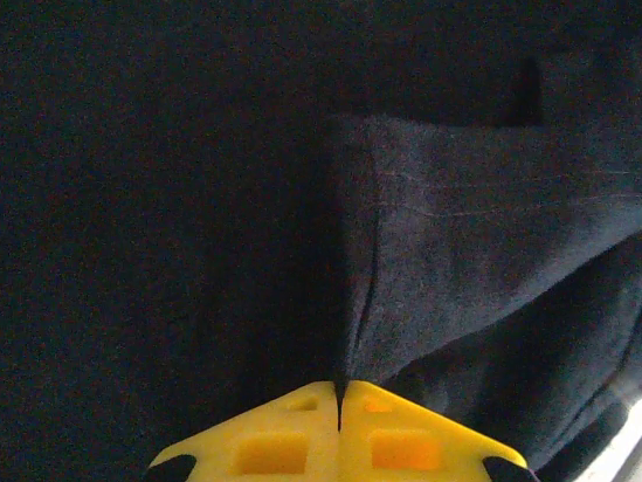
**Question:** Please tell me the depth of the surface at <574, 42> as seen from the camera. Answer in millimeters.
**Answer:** Depth: 184 mm.

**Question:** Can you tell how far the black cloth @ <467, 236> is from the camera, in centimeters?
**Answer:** Roughly 14.4 cm from the viewpoint.

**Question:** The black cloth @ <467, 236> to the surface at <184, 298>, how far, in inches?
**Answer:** Estimated: 3.5 in.

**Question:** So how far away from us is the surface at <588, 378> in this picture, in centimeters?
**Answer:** Maybe 18.6 cm.

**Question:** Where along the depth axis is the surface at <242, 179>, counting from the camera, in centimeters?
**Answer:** Close to 13.6 cm.

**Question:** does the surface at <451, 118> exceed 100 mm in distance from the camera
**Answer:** Yes.

